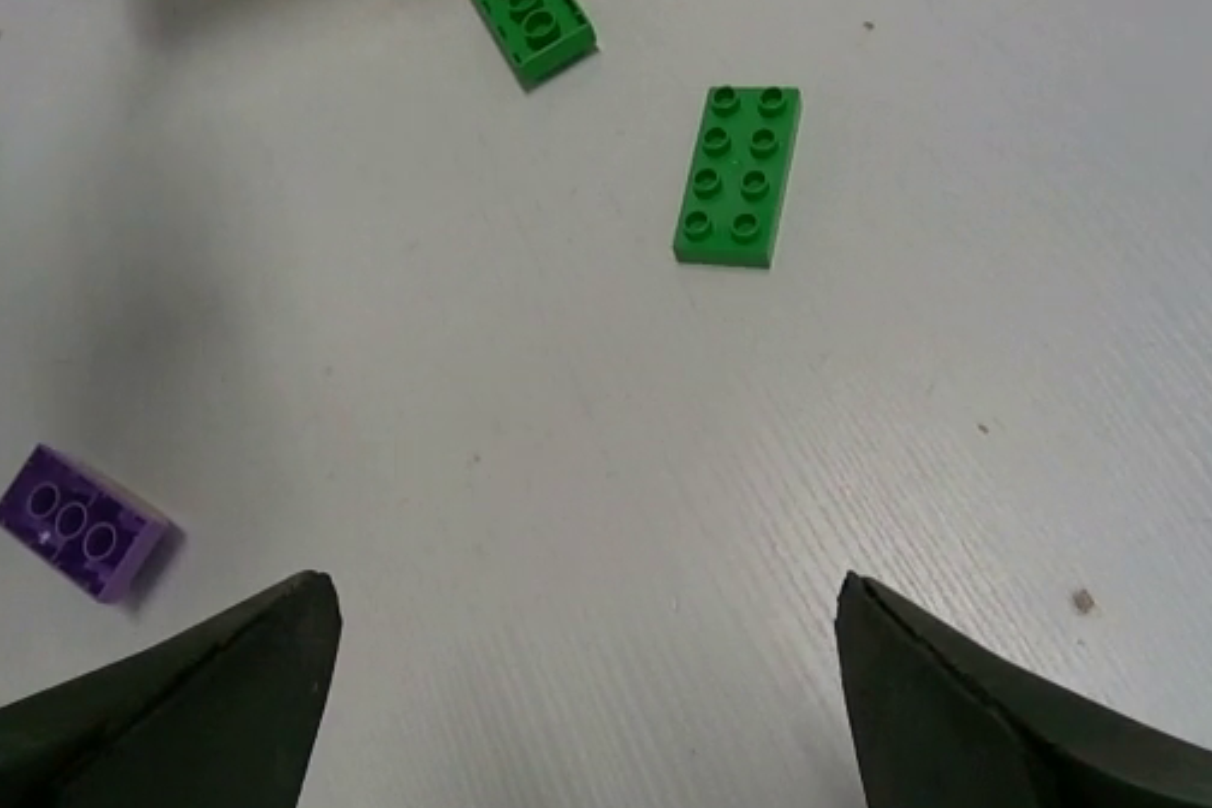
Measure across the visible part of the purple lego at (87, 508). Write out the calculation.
Actual span ≈ 3.4 cm
Edge pixels: (51, 563), (107, 479)
Span in pixels = √((107 - 51)² + (563 - 479)²) = 101 px
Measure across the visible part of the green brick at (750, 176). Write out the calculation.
Actual span ≈ 3.3 cm
Edge pixels: (691, 165), (786, 184)
Span in pixels = √((786 - 691)² + (184 - 165)²) = 97 px
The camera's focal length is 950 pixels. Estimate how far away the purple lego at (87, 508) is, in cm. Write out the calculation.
Depth = focal length · actual span / span in pixels = 950 · 3.4 / 101 = 32.0 cm
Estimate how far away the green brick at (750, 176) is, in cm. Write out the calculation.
Depth = focal length · actual span / span in pixels = 950 · 3.3 / 97 = 32.3 cm
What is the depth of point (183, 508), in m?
0.337
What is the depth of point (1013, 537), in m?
0.263
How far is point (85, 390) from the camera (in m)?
0.366
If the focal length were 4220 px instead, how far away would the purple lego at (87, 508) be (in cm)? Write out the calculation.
Depth = focal length · actual span / span in pixels = 4220 · 3.4 / 101 = 142.1 cm
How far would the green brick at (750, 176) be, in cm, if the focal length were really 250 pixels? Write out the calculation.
Depth = focal length · actual span / span in pixels = 250 · 3.3 / 97 = 8.5 cm
